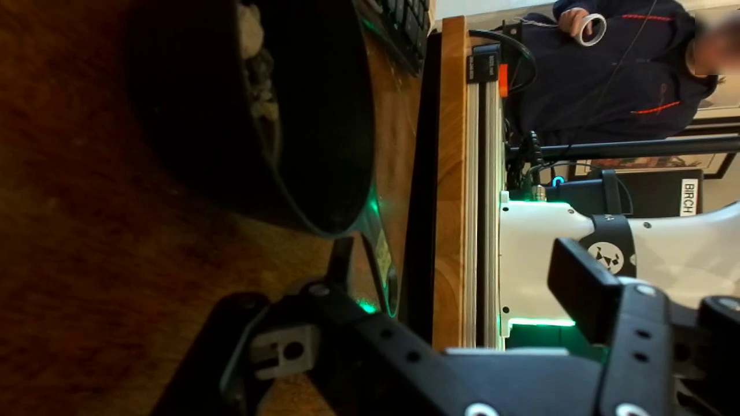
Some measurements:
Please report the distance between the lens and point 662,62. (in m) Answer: Roughly 1.279 meters from the viewpoint.
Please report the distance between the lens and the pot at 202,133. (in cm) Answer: About 9.8 centimeters from the camera.
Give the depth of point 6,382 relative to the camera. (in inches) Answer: Somewhere near 3.1 inches.
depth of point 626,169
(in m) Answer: I'd estimate 0.850 meters.
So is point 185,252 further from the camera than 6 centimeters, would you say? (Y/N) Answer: Y
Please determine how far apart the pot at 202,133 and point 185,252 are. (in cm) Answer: It's about 4.1 centimeters.
